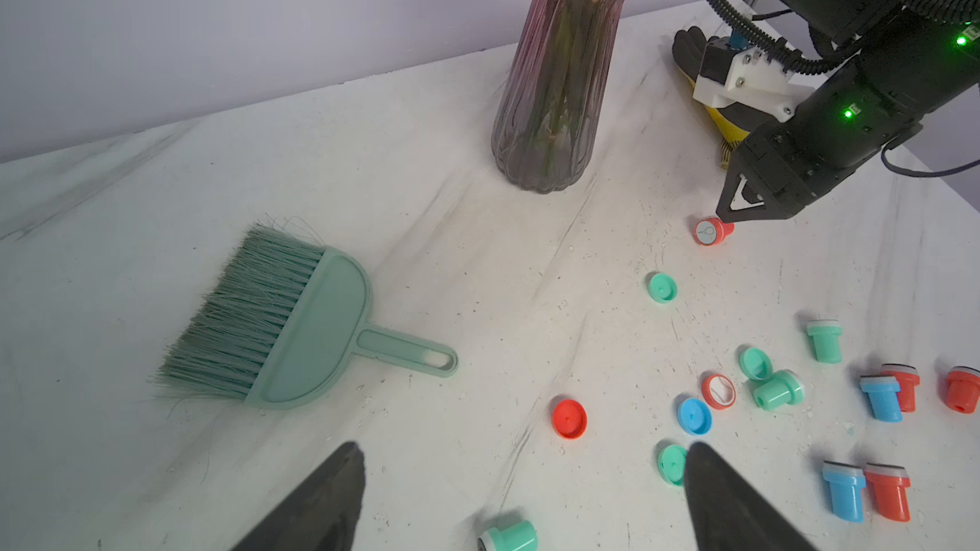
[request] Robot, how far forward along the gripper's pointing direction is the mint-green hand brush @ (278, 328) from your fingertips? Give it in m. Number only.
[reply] 0.168
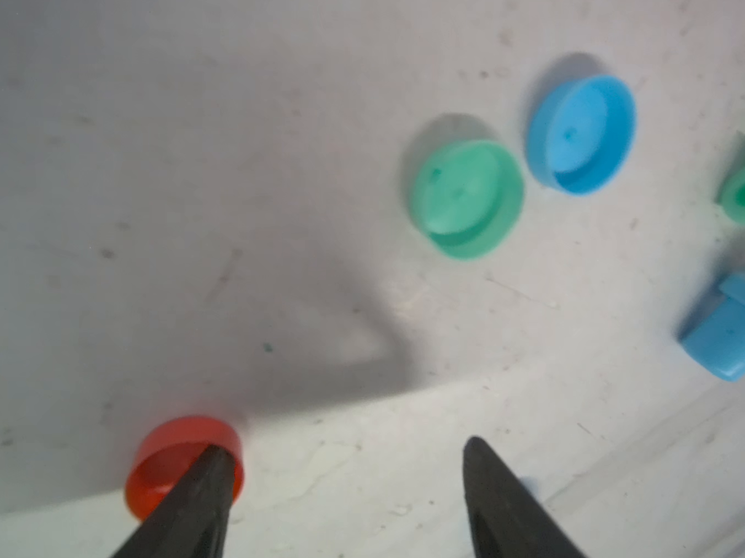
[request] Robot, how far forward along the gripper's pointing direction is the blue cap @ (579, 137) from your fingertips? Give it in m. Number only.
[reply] 0.035
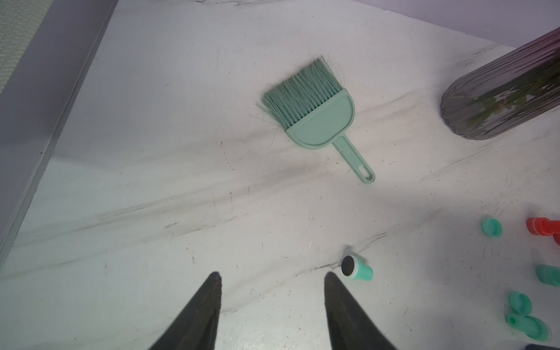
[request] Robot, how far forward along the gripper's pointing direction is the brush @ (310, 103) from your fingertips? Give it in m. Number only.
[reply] 0.250
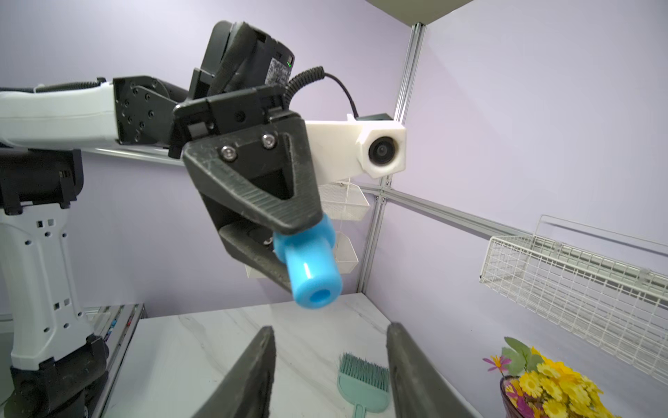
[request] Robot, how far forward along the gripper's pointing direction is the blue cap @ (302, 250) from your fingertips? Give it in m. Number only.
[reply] 0.006
